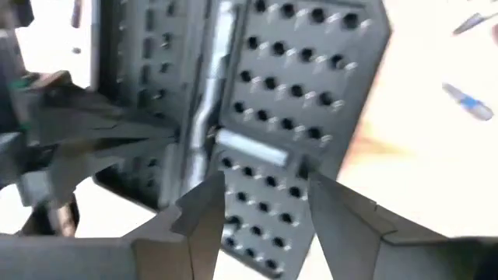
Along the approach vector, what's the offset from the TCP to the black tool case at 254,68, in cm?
The black tool case at 254,68: 5.4 centimeters.
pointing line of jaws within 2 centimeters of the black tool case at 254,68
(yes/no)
No.
